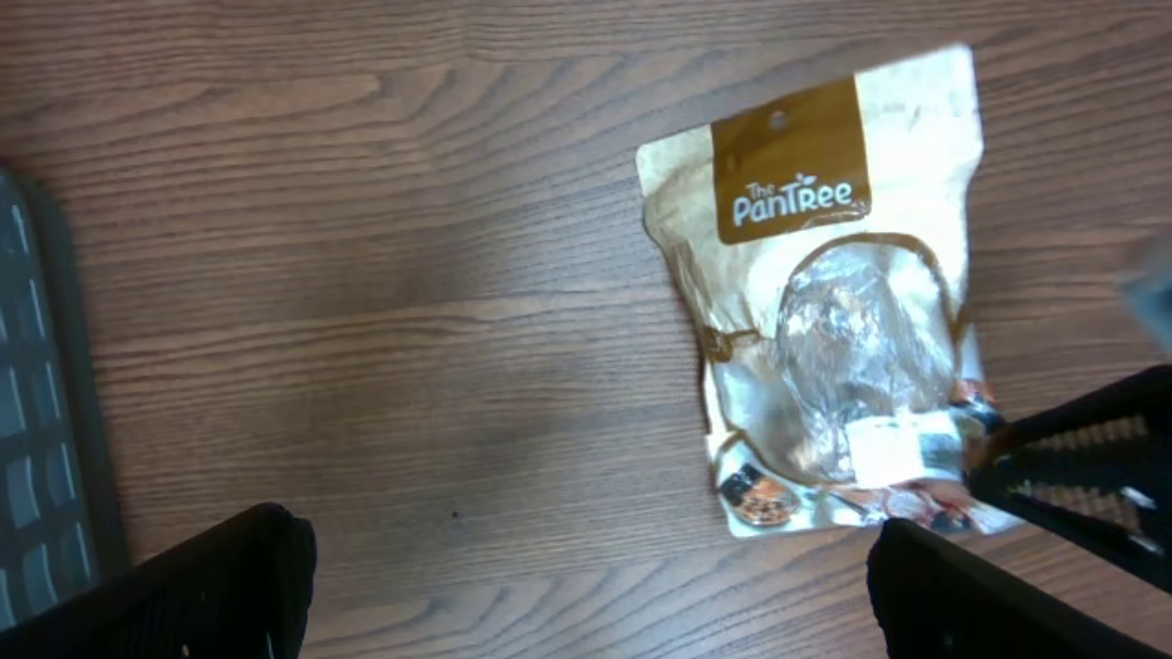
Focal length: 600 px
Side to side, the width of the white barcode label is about 1.2 inches.
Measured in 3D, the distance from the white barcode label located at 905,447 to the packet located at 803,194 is 5.2 inches.
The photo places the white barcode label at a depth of 11.2 inches.
